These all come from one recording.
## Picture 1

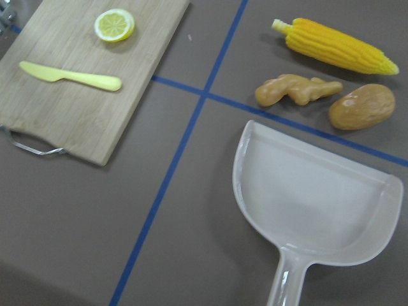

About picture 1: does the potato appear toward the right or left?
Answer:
right
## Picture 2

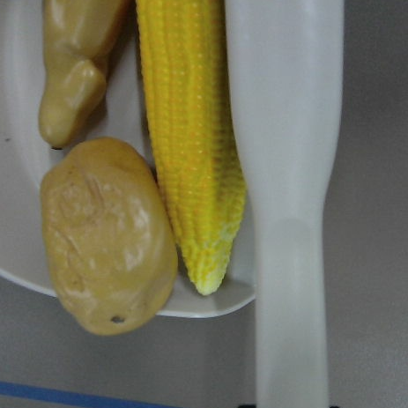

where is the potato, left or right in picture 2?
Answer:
left
